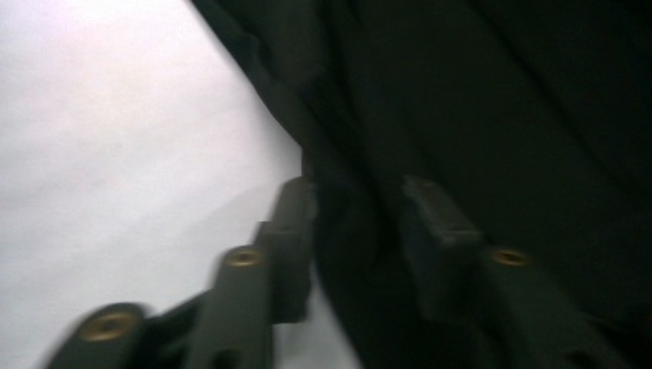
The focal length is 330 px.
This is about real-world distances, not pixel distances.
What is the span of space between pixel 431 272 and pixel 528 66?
0.121 meters

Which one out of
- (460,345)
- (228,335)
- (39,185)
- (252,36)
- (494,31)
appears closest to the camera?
(228,335)

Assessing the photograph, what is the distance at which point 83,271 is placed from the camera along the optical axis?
0.102 m

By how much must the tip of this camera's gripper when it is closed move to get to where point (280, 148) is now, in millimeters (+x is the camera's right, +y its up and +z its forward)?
(-25, 20, 2)

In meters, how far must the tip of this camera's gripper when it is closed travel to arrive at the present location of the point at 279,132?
0.037

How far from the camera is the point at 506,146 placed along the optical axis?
0.122 meters

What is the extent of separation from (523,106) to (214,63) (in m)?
0.127

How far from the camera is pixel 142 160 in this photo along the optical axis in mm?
118

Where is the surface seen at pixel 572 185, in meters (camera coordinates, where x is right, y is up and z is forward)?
(0.086, 0.000, 0.115)

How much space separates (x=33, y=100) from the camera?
124 mm

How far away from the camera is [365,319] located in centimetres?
8.5

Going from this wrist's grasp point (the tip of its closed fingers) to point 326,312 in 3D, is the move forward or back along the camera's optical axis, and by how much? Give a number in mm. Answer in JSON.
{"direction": "back", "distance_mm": 27}

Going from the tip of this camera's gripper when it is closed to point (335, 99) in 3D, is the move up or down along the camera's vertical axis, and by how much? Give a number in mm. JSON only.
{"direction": "up", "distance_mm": 38}

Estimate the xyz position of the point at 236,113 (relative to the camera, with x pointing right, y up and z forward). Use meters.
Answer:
(-0.035, 0.028, 0.128)

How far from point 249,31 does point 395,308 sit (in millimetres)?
118

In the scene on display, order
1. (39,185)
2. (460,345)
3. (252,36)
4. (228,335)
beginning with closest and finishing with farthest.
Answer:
1. (228,335)
2. (460,345)
3. (39,185)
4. (252,36)

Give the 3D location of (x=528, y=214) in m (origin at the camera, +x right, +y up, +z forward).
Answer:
(0.066, -0.010, 0.108)

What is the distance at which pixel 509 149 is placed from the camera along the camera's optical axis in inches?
4.77

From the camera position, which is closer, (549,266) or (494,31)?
(549,266)

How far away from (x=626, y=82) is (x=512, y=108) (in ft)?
0.206

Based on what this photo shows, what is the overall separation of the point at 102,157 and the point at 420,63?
0.127 m

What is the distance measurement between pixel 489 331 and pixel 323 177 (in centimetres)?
5.9

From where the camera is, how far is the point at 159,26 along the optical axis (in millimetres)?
142

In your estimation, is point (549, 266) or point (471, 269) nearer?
point (471, 269)

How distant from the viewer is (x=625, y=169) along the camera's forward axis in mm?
122

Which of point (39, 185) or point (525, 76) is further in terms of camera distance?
point (525, 76)

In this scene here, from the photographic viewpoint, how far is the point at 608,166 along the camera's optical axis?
4.78 inches
